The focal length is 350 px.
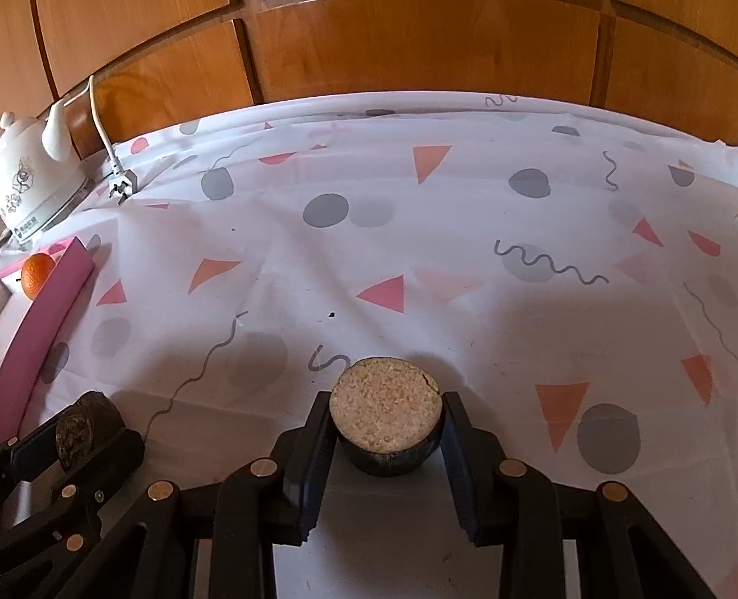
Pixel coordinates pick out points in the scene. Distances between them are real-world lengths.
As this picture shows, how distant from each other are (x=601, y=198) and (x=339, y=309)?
7.66 inches

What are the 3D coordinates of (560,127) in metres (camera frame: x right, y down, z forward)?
(0.183, -0.168, 0.274)

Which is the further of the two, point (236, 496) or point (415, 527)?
point (415, 527)

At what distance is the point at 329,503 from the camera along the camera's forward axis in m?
0.106

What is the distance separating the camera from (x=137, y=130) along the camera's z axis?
0.377 m

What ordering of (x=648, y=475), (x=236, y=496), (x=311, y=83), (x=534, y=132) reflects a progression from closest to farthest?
(x=236, y=496) < (x=648, y=475) < (x=534, y=132) < (x=311, y=83)

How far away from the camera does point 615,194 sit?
199 mm

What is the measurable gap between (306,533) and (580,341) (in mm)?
135

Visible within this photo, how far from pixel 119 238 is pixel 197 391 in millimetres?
168

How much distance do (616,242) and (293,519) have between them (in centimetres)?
22.0

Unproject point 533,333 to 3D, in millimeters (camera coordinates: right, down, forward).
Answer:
(73, 15, 144)

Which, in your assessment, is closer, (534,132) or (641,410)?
(641,410)

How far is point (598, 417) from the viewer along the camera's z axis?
0.111 meters

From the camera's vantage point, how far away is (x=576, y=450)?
0.105 metres

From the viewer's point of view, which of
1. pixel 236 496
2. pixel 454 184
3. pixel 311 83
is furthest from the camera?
pixel 311 83

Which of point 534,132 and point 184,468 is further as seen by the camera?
point 534,132

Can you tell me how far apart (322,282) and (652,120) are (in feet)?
1.360

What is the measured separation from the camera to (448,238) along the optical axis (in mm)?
194

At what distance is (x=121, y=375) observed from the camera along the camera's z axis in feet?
0.484

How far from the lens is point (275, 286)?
0.182m

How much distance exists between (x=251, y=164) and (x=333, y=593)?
26.1 centimetres

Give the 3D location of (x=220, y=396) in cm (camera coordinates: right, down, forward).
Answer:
(-6.5, 4.2, 13.9)

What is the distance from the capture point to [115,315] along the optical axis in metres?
0.177
